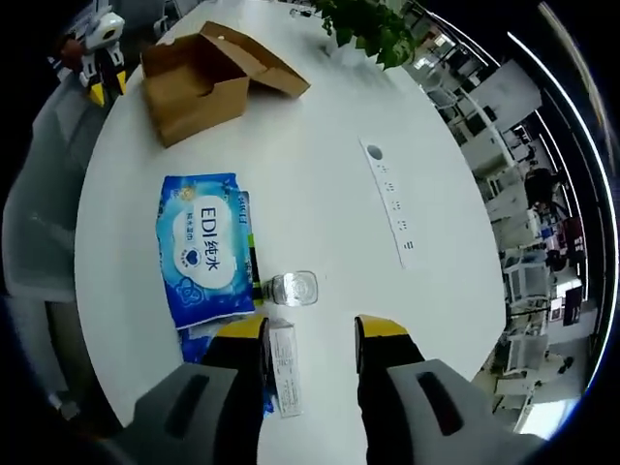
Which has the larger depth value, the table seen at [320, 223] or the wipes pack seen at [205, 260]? The table.
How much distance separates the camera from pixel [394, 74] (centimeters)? 69.0 cm.
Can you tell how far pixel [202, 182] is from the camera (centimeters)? 22.7 cm.
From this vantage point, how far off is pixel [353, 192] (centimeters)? 35.4 cm.
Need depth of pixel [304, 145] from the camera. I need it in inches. 13.7 in.
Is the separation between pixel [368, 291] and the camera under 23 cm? No.
